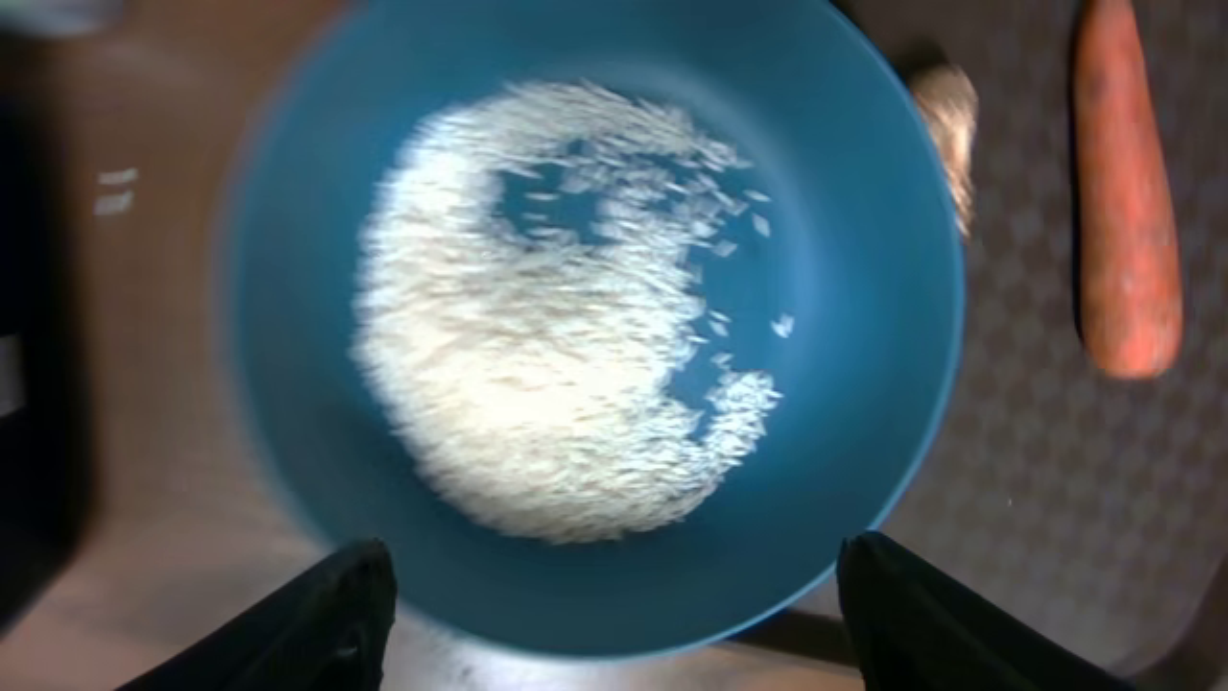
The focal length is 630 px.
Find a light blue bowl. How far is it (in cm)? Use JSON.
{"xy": [764, 64], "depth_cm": 18.2}
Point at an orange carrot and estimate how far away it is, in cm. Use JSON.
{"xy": [1133, 265], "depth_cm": 21.1}
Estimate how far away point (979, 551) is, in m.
0.257
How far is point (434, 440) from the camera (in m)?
0.206
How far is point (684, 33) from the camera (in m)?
0.182
